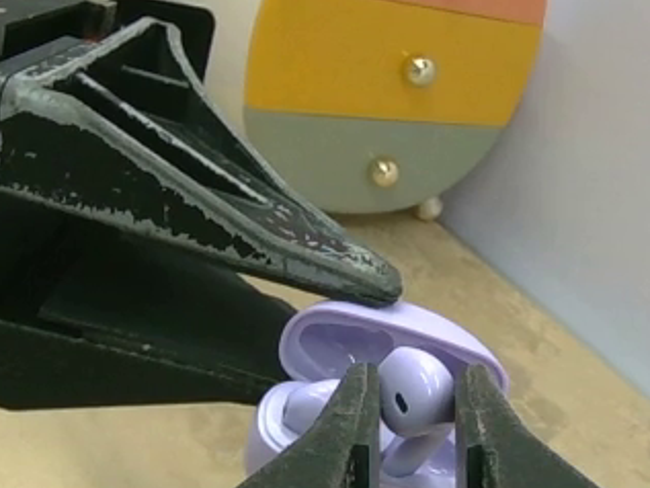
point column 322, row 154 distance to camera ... 555mm.
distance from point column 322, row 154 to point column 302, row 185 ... 27mm.
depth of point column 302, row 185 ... 566mm.
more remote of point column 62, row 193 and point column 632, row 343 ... Point column 632, row 343.
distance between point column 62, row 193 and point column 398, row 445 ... 79mm.
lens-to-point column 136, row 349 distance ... 170mm.
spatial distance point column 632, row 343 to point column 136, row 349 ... 478mm.
